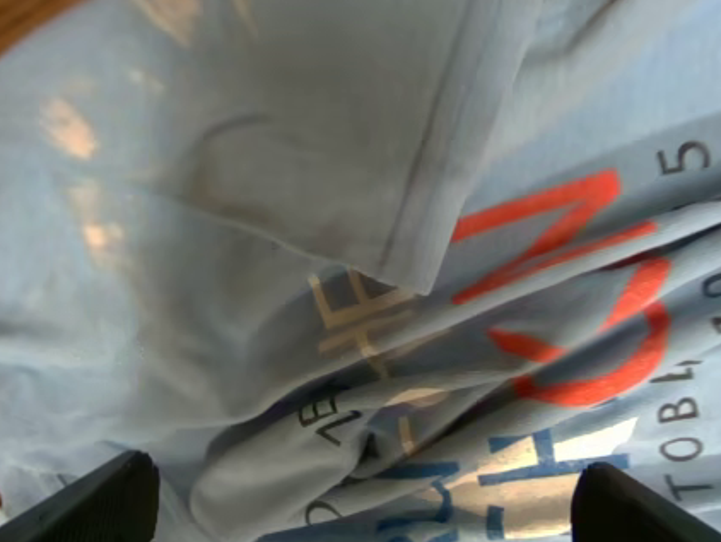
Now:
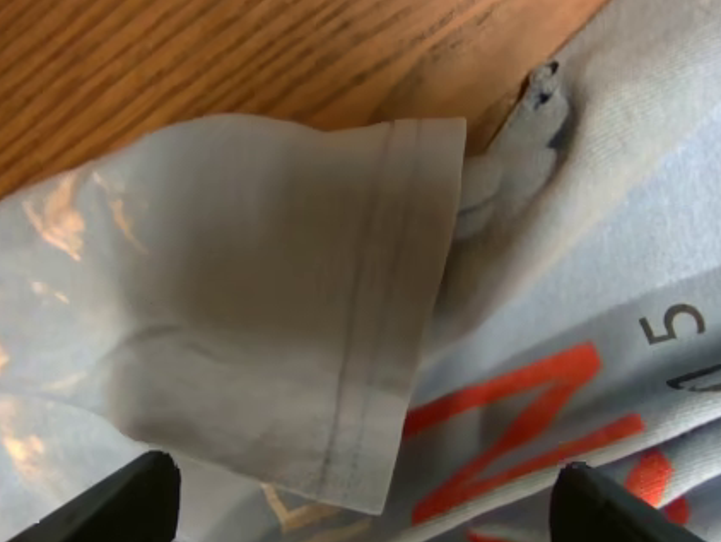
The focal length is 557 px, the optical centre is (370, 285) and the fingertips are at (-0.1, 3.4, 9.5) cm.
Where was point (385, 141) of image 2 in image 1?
out of view
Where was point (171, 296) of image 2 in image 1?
[268, 88]
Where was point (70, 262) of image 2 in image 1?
[177, 48]
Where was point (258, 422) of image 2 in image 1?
[329, 209]
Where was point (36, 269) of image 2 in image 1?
[141, 56]
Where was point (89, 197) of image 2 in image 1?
out of view
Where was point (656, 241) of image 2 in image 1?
[679, 84]
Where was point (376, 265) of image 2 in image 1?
[467, 56]
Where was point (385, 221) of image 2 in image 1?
[481, 14]
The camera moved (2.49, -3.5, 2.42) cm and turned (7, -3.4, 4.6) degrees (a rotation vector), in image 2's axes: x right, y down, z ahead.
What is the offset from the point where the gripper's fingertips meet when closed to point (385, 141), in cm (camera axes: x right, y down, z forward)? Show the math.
In image 1: out of view, so can't triangulate
Estimated depth ≈ 11.8 cm
Right of the camera = (x - centre x) · depth / focal length = (385 - 370) · 11.8 / 557 = 0.3 cm
Down from the camera = (y - centre y) · depth / focal length = (141 - 285) · 11.8 / 557 = -3.1 cm
Offset = (right, down, depth) - fingertips = (0.3, -3.1, 11.8) - (-0.1, 3.4, 9.5) = (0.4, -6.5, 2.3) cm
Between the fingers? no
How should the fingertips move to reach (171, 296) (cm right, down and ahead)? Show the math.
In image 1: (268, 88)
Lens distortion: small
With the camera's turn undone = (268, 88) rotated by (-7, 3.4, -4.6) degrees = (293, 170)
Parallax in y = 170 - 296 = -126 px
Pixels from centre = 170 - 285 = -115 px
Depth = (focal length · move down - pixels from centre · move ahead) / parallax = (557 · (-3.5) - (-115) · 2.42) / (-126) = (-1949.5 - (-278.3)) / (-126) = -1671.2 / (-126) = 13.3 cm
Right of the camera = (x - centre x) · depth / focal length = (171 - 370) · 13.3 / 557 = -4.8 cm
Down from the camera = (y - centre y) · depth / focal length = (296 - 285) · 13.3 / 557 = 0.3 cm
Offset = (right, down, depth) - fingertips = (-4.8, 0.3, 13.3) - (-0.1, 3.4, 9.5) = (-4.7, -3.1, 3.8) cm
Between the fingers? no
